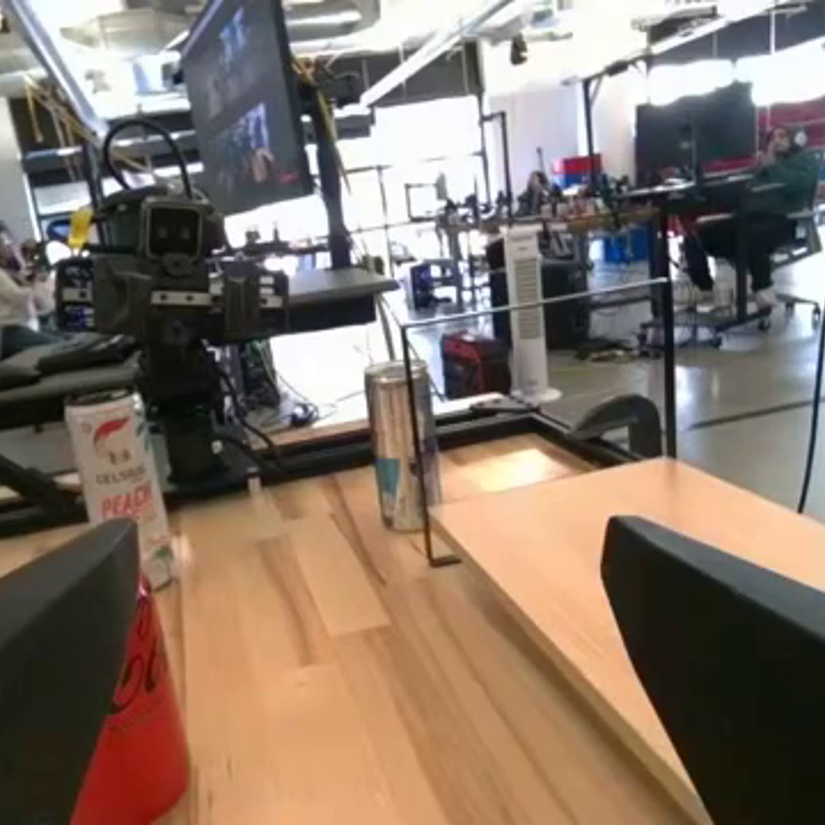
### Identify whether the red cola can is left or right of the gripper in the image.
Left

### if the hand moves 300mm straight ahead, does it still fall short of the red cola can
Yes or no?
No

